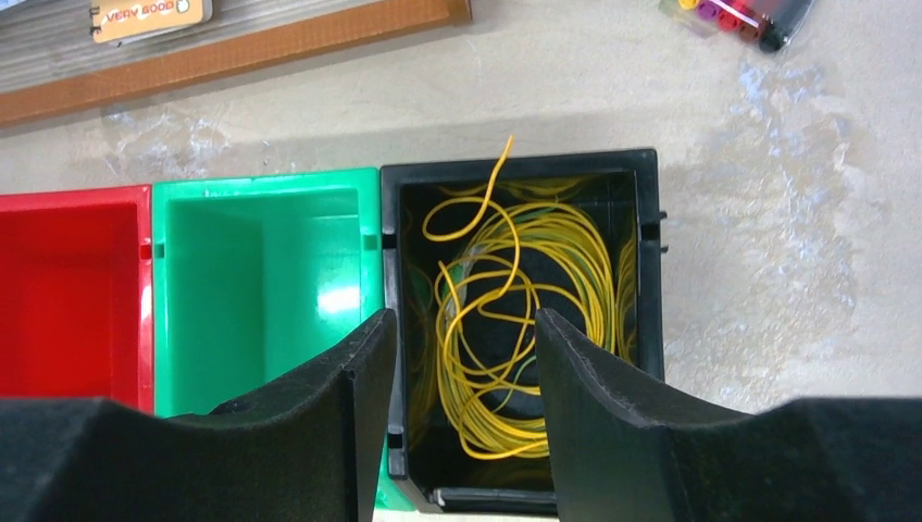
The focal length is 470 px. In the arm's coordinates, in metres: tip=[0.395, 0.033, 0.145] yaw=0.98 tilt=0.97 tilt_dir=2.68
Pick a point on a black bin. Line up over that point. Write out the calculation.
Black bin: pixel (449, 483)
Where the gripper would land: (509, 308)
Error right in the image ≈ -0.028 m
Error up in the image ≈ -0.090 m
Image right, in the arm's axes = (cos(yaw), sin(yaw)) = (cos(0.98), sin(0.98)) = (0.557, 0.830)
Image up, in the arm's axes = (-sin(yaw), cos(yaw)) = (-0.830, 0.557)
Move = error right × image right + error up × image up = -0.028 × (0.557, 0.830) + (-0.090) × (-0.830, 0.557) = (0.059, -0.073) m
New position = tip + move = (0.395, 0.033) + (0.059, -0.073) = (0.454, -0.040) m
Length of the move = √(0.059² + (-0.073)²) = 0.094 m
Lined up already (within 0.02 m)? 0.094 ≥ 0.02, so no
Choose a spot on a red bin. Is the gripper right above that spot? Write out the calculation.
Red bin: pixel (75, 234)
Where the gripper would land: (509, 308)
Error right in the image ≈ -0.251 m
Error up in the image ≈ 0.044 m
Image right, in the arm's axes = (cos(yaw), sin(yaw)) = (cos(0.98), sin(0.98)) = (0.557, 0.830)
Image up, in the arm's axes = (-sin(yaw), cos(yaw)) = (-0.830, 0.557)
Move = error right × image right + error up × image up = -0.251 × (0.557, 0.830) + 0.044 × (-0.830, 0.557) = (-0.176, -0.184) m
New position = tip + move = (0.395, 0.033) + (-0.176, -0.184) = (0.219, -0.151) m
Length of the move = √((-0.176)² + (-0.184)²) = 0.255 m
Lined up (within 0.02 m)? 0.255 ≥ 0.02, so no
